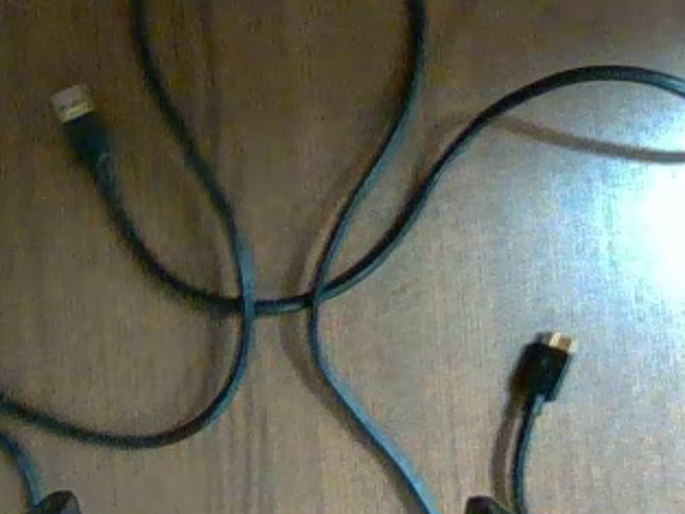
If you measured straight from pixel <624, 436> to pixel <421, 68> with a ruler, what would you get? Reply in plain English.
The real-world distance between pixel <624, 436> and pixel <421, 68> is approximately 17.7 cm.
Depth estimate for pixel <90, 486>, please. Reply in plain English.
The distance from the camera to pixel <90, 486> is 28.6 cm.
Camera distance of pixel <624, 436>? Reply in plain English.
From the look of it, pixel <624, 436> is 30.9 cm from the camera.
Depth to pixel <591, 237>, please. Reply in plain English.
Pixel <591, 237> sits 31.3 cm from the camera.
Quick one: depth of pixel <421, 68>? Reply in plain English.
In this image, the depth of pixel <421, 68> is roughly 30.9 cm.
Depth to pixel <360, 14>, please. Reply in plain English.
The camera is separated from pixel <360, 14> by 30.9 cm.
